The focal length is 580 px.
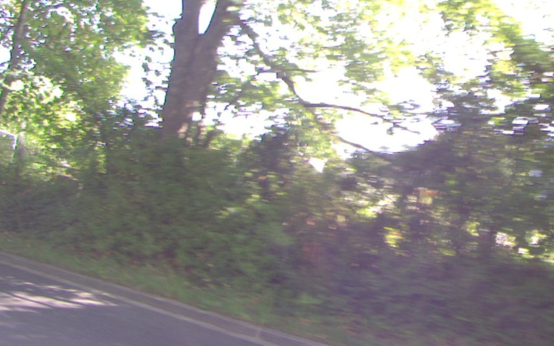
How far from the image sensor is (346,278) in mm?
6860

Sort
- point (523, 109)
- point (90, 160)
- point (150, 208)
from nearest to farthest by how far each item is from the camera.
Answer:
point (523, 109) < point (150, 208) < point (90, 160)

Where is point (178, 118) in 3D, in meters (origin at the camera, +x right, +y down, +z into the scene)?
(-1.50, -0.82, 9.80)

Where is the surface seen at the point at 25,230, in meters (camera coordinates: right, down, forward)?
(-4.40, 1.02, 11.40)

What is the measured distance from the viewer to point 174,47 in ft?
32.8

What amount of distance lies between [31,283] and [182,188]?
2270 mm

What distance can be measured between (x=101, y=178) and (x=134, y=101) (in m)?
1.43

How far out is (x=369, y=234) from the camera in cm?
697

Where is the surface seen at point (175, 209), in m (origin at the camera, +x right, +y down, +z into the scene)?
(-1.44, 0.53, 8.89)

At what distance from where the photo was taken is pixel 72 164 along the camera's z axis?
12377 millimetres

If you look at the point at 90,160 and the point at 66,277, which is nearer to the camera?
the point at 66,277

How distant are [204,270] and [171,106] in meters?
2.71

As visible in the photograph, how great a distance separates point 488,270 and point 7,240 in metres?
8.67

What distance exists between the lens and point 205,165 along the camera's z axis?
29.5ft

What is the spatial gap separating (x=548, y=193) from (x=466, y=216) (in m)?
1.03

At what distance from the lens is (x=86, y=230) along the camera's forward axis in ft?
34.0

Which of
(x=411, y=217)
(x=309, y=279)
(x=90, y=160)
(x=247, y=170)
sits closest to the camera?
(x=411, y=217)

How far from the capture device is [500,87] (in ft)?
21.5

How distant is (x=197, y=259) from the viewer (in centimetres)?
852

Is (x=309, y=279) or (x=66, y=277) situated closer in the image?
(x=309, y=279)

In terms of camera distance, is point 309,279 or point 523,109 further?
point 309,279

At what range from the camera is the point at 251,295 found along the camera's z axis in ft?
24.5

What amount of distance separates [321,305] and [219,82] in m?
4.23
